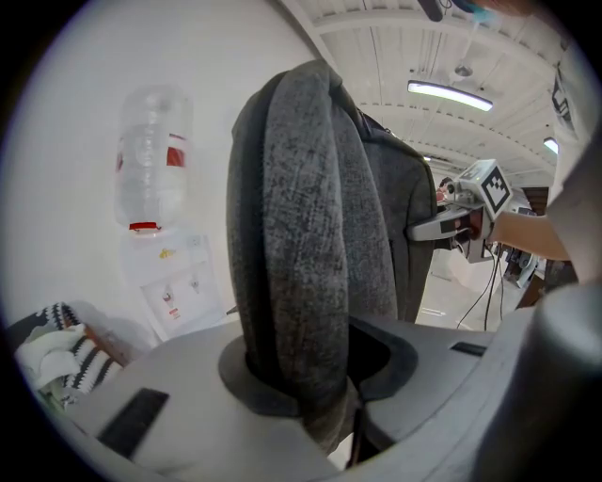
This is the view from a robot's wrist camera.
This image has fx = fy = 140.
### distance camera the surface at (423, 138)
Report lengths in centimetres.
I'd estimate 198.6 centimetres.

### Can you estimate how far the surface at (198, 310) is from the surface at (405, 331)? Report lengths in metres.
Approximately 0.667 metres.

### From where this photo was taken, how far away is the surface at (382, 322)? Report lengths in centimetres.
6.8 centimetres or so.

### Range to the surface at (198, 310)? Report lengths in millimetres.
Depth: 447 millimetres.

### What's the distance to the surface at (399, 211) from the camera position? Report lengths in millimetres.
Roughly 171 millimetres.

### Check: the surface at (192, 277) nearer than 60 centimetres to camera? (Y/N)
Y.

